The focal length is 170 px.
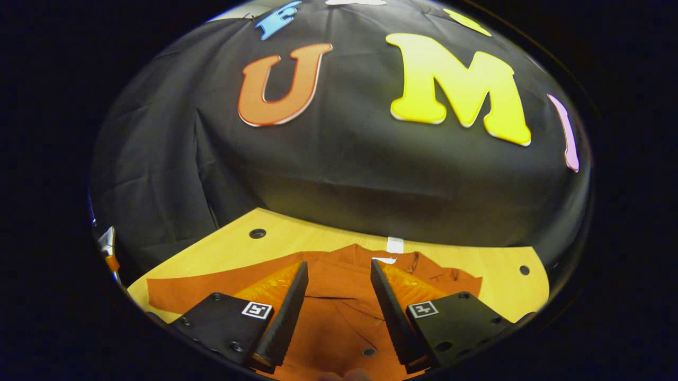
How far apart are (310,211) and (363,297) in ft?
1.059

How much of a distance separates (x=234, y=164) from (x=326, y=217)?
38.5 cm

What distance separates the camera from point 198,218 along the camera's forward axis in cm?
51.1

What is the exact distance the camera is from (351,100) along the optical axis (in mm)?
315

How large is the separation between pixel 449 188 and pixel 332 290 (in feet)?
1.130

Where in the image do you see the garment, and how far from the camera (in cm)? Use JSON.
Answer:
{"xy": [339, 312], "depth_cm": 23.3}

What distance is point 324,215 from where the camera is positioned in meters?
0.498

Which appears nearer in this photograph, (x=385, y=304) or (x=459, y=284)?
(x=385, y=304)

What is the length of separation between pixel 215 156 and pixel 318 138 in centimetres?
47.4

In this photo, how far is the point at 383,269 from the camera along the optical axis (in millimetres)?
128

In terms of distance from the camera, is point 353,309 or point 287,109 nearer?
point 353,309

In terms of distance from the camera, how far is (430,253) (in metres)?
0.400

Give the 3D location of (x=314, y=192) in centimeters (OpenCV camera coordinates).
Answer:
(-6.7, -0.7, 44.8)

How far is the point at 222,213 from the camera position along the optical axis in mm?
609

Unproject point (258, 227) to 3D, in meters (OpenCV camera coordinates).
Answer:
(-0.260, 0.118, 0.489)

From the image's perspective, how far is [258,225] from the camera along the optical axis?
501 millimetres

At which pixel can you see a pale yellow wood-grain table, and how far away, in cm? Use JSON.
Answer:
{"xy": [318, 238], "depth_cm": 47.8}

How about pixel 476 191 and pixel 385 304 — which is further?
pixel 476 191

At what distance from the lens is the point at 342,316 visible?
8.79 inches
